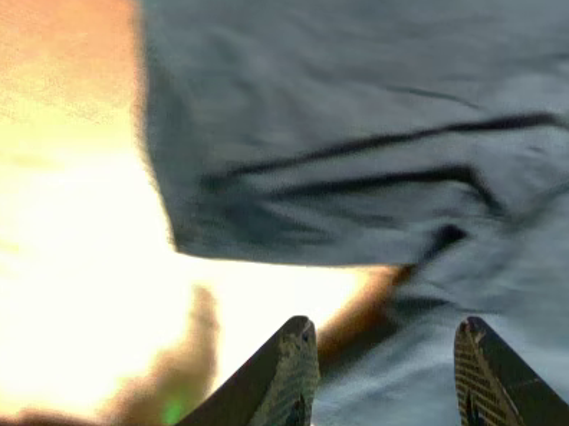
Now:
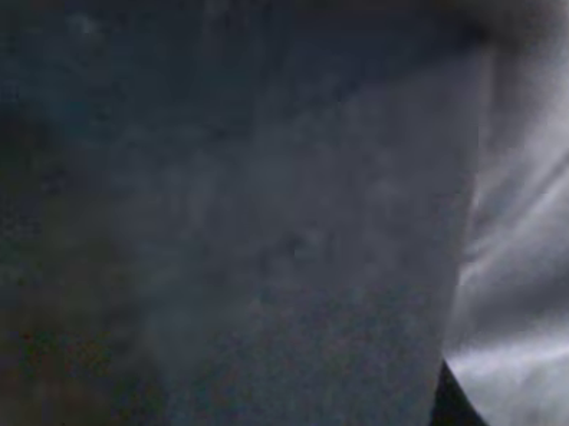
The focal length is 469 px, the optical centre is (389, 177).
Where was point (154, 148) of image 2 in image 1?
[321, 206]
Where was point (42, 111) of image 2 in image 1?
[283, 192]
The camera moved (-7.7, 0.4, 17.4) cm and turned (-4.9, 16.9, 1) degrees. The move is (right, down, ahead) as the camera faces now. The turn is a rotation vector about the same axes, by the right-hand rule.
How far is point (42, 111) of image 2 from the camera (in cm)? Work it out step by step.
Same point in image 1: (283, 192)
Lens distortion: small
With the camera's turn undone = (283, 192) rotated by (4.9, -16.9, -1) degrees = (122, 154)
Shift in x = 122 - 42 = 80 px
Pixels from centre = 122 - 389 = -267 px
Depth = (focal length · move right - pixels from centre · move ahead) / shift = (469 · (-7.7) - (-267) · 17.4) / 80 = (-3611.3 - (-4645.8)) / 80 = 1034.5 / 80 = 12.9 cm
